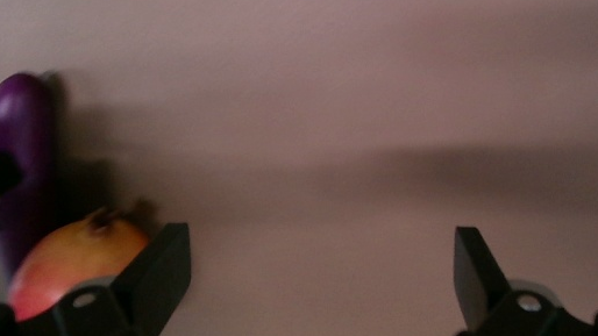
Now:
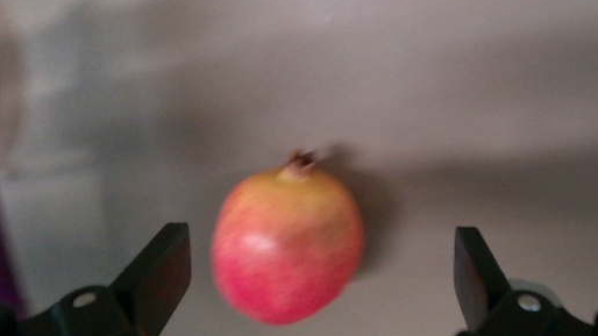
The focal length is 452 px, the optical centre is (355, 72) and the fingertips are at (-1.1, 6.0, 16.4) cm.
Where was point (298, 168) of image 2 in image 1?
[93, 230]
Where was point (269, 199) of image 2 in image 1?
[58, 258]
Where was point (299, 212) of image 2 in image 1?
[81, 271]
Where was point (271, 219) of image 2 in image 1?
[54, 277]
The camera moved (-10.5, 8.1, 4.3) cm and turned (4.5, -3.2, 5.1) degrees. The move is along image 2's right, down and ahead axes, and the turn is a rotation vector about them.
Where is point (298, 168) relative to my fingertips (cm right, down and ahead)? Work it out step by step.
Match in image 1: (93, 230)
Lens distortion: small
Corrected for the turn = (93, 230) rotated by (-4.5, 3.2, -5.1) degrees = (134, 288)
Parallax in x = 134 − 298 = -164 px
Pixels from centre = 134 − 355 = -221 px
Depth = (focal length × move right − pixels from centre × move ahead) / parallax = (452 × (-10.5) − (-221) × 4.3) / (-164) = (-4746 − (-950.3)) / (-164) = -3795.7 / (-164) = 23.1 cm
Right of the camera = (x − centre x) × depth / focal length = (298 − 355) × 23.1 / 452 = -2.9 cm
Down from the camera = (y − centre y) × depth / focal length = (168 − 72) × 23.1 / 452 = 4.9 cm
From the fingertips = (right, down, depth) − fingertips = (-2.9, 4.9, 23.1) − (-1.1, 6.0, 16.4) = (-1.8, -1.1, 6.7) cm
Between the fingers? no
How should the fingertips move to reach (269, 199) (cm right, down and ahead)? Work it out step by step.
Match in image 1: (58, 258)
Lens distortion: small
Corrected for the turn = (58, 258) rotated by (-4.5, 3.2, -5.1) degrees = (102, 319)
Parallax in x = 102 − 269 = -167 px
Pixels from centre = 102 − 355 = -253 px
Depth = (focal length × move right − pixels from centre × move ahead) / parallax = (452 × (-10.5) − (-253) × 4.3) / (-167) = (-4746 − (-1087.9)) / (-167) = -3658.1 / (-167) = 21.9 cm
Right of the camera = (x − centre x) × depth / focal length = (269 − 355) × 21.9 / 452 = -4.2 cm
Down from the camera = (y − centre y) × depth / focal length = (199 − 72) × 21.9 / 452 = 6.2 cm
From the fingertips = (right, down, depth) − fingertips = (-4.2, 6.2, 21.9) − (-1.1, 6.0, 16.4) = (-3.1, 0.2, 5.5) cm
Between the fingers? no
